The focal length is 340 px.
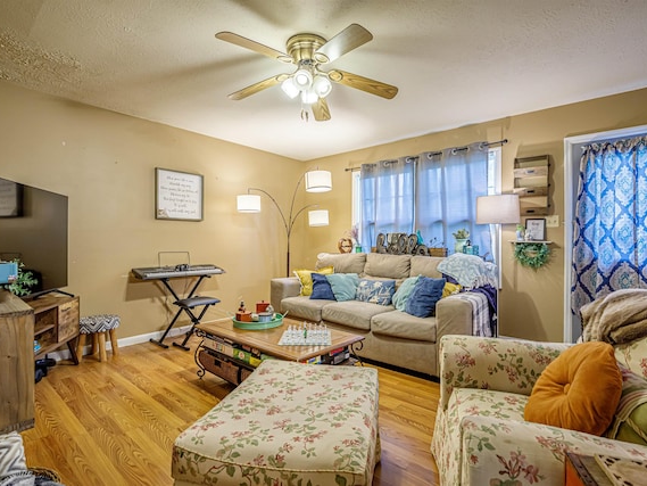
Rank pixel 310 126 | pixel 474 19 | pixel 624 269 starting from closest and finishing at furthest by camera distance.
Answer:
pixel 474 19
pixel 624 269
pixel 310 126

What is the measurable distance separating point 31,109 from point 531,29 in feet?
12.9

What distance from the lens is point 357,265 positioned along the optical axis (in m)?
4.04

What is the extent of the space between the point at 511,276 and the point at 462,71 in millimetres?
2083

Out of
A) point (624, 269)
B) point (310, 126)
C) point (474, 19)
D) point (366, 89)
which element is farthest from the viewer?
point (310, 126)

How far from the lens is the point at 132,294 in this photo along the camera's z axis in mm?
3670

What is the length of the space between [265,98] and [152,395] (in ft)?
8.45

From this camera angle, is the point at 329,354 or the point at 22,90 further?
the point at 22,90

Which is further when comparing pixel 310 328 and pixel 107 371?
pixel 107 371

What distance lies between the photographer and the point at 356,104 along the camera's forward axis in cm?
325

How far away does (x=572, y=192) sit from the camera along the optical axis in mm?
3153

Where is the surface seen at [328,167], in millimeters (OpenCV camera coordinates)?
(76, -1123, 5129)

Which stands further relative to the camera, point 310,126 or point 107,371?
point 310,126

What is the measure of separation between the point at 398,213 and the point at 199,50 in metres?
2.77

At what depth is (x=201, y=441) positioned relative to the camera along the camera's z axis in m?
1.14

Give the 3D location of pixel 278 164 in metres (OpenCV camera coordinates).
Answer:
(-0.67, -1.17, 5.12)

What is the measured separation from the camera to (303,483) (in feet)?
3.35

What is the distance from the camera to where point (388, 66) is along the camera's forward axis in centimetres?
255

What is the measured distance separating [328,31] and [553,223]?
2.68 metres

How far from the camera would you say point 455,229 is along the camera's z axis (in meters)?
3.79

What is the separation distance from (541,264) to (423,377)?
1669 mm

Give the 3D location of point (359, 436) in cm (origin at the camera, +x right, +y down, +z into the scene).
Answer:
(12, 65, 116)

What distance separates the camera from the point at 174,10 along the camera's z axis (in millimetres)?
1978
